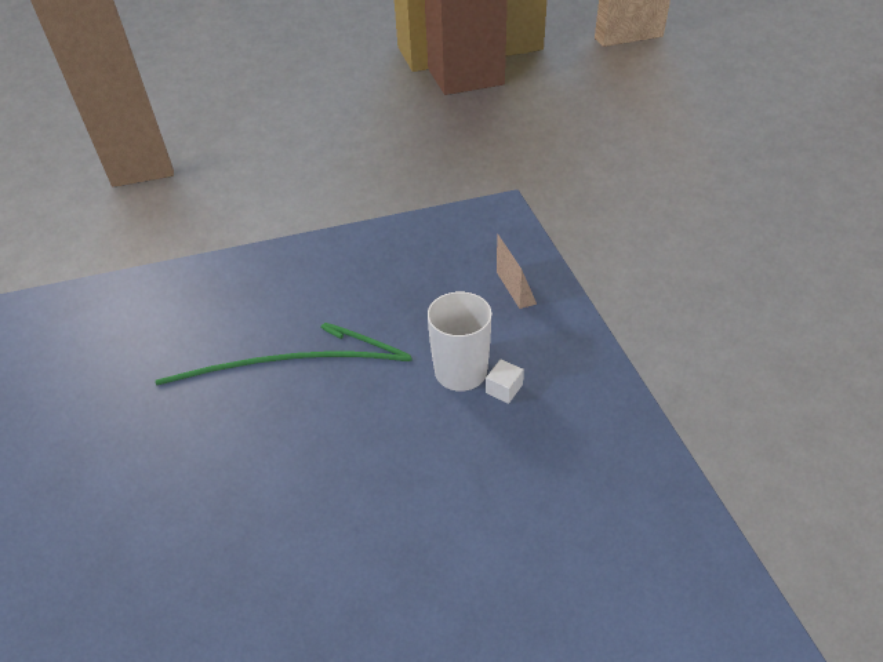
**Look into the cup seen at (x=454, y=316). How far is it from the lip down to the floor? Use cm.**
8.1

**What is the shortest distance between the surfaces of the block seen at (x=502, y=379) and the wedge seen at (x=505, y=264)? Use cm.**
10.2

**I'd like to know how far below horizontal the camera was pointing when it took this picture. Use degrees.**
45

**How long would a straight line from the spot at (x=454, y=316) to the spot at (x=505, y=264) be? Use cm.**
12.1

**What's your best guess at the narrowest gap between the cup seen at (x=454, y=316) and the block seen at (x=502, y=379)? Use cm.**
0.8

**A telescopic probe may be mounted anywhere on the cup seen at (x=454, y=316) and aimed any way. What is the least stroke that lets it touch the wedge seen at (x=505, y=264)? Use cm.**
8.4

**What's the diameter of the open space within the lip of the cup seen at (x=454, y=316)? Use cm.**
5.9

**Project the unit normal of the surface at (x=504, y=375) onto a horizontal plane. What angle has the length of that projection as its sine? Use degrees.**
1

